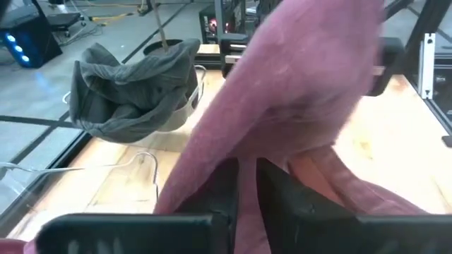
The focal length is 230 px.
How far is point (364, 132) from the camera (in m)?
0.458
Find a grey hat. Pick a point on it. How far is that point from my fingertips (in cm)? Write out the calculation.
Where the fingertips would meet: pixel (248, 169), depth ≈ 11.0 cm
Grey hat: pixel (128, 96), depth ≈ 33.6 cm
Ahead = object depth - fingertip depth = 33.6 - 11.0 = 22.6 cm
Right of the fingertips ≈ -15.6 cm
Down from the fingertips ≈ -6.8 cm
Straight-line distance = √(ahead² + right² + down²) = √(22.6² + (-15.6)² + (-6.8)²) = 28.3 cm
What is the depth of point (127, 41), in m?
3.321
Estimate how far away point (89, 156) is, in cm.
46.5
